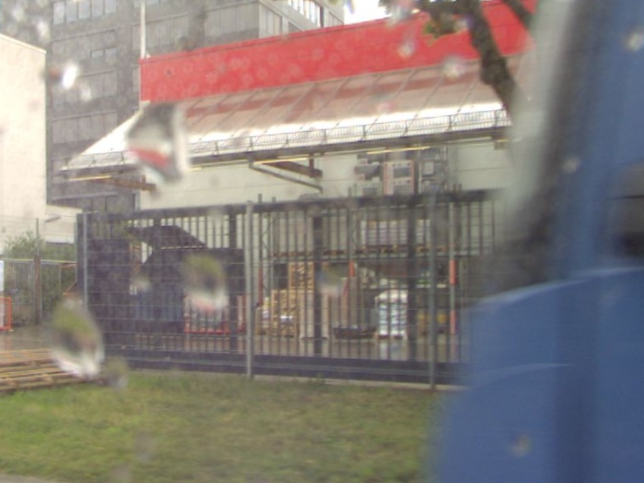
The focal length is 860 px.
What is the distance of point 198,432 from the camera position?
8519 millimetres

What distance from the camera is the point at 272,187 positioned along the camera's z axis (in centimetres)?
2762

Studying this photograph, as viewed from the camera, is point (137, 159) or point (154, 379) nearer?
point (154, 379)

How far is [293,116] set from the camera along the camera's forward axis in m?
24.9

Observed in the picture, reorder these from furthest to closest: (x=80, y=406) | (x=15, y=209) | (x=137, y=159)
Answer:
1. (x=15, y=209)
2. (x=137, y=159)
3. (x=80, y=406)

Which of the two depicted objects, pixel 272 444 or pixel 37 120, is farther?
pixel 37 120

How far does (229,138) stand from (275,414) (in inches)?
777

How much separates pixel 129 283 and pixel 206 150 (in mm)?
10484

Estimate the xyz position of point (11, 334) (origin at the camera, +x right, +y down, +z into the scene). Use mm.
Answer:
(-9169, 2641, 24168)

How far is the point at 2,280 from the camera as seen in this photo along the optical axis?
26.4 m

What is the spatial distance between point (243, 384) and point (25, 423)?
342 cm

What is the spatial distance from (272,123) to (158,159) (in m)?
5.40

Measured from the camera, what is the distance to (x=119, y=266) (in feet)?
43.1

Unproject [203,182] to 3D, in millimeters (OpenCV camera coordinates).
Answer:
(-4014, -1902, 28505)

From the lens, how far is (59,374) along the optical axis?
11.6 meters

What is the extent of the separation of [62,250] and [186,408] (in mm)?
27700

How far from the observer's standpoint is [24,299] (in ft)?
108

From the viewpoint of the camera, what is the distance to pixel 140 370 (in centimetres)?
1308

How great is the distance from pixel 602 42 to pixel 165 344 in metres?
11.8

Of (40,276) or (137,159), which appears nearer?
(137,159)

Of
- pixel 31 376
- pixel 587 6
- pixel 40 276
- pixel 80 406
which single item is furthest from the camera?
pixel 40 276

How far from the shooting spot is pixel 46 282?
34.2 meters

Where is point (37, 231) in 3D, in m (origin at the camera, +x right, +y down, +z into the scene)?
(-13.40, -0.53, 38.81)
